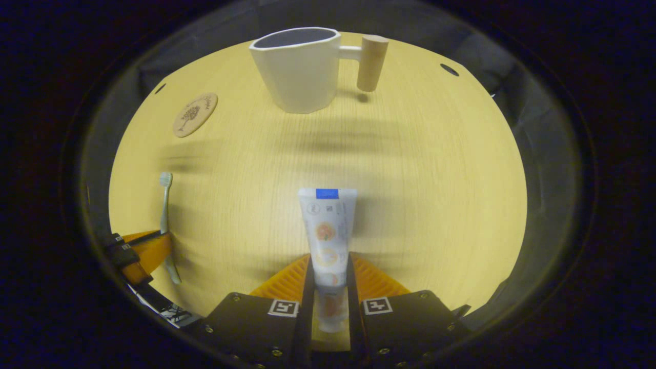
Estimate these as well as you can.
The range from the camera to the surface at column 227, row 122 is 146 mm.
The image puts the surface at column 418, row 263 at a depth of 129 mm.
The surface at column 304, row 244 appears at a camera distance of 134 mm.
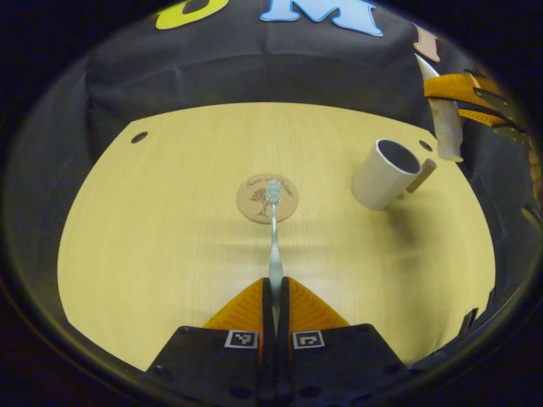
The range from the camera to the surface at column 227, row 219 is 266 mm.
The image puts the surface at column 315, row 304 at a depth of 100 mm.
The surface at column 312, row 139 appears at a camera distance of 384 mm.
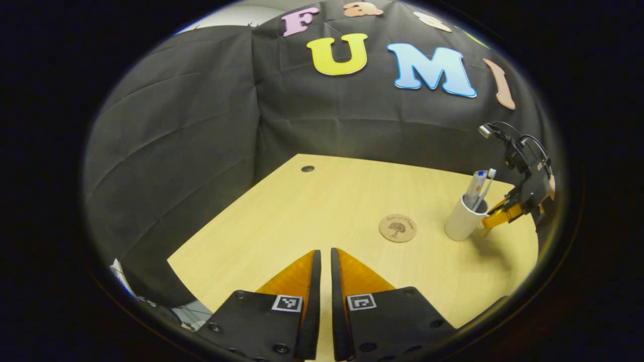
The range from the camera to the surface at column 422, row 109 is 542 mm.
The image puts the surface at column 252, row 132 at a depth of 954 mm.
The surface at column 342, row 297 appears at a camera distance of 69 mm.
